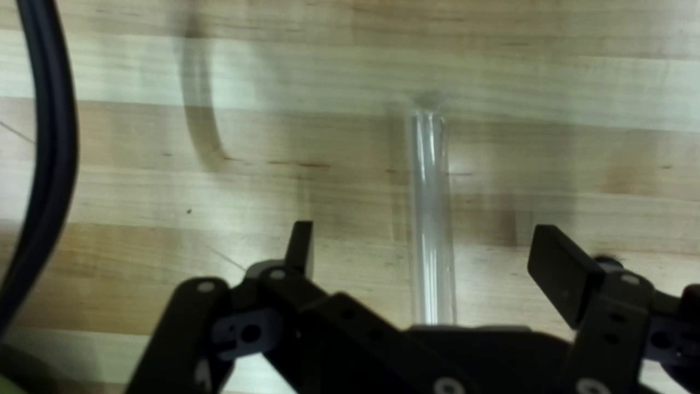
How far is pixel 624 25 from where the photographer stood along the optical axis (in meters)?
0.15

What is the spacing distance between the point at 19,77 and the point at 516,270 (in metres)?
0.22

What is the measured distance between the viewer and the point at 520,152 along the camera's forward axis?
6.40 inches

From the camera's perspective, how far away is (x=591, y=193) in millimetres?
165

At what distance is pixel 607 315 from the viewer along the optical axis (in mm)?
93

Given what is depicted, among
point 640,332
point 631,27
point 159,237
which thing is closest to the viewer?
point 640,332

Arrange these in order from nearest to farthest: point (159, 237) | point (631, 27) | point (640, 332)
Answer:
point (640, 332), point (631, 27), point (159, 237)

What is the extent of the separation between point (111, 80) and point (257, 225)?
3.25 inches

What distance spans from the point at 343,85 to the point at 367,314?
0.325 feet

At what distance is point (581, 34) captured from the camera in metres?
0.15

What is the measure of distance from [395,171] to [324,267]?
0.173 feet

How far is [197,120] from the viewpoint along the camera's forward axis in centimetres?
16.5

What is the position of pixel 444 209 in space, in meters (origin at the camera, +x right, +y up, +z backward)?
(0.040, -0.005, -0.169)

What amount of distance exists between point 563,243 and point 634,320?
51mm

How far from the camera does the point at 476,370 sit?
83mm

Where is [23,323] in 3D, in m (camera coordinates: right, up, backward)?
(-0.153, -0.059, -0.188)

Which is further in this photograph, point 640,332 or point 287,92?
point 287,92

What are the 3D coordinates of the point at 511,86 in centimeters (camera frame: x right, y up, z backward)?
(6.3, 4.4, -15.7)

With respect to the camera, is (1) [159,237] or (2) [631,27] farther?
(1) [159,237]

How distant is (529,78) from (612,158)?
0.156 ft

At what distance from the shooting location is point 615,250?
0.558 feet

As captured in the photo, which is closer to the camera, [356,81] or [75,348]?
[356,81]

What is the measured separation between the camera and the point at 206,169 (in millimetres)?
169
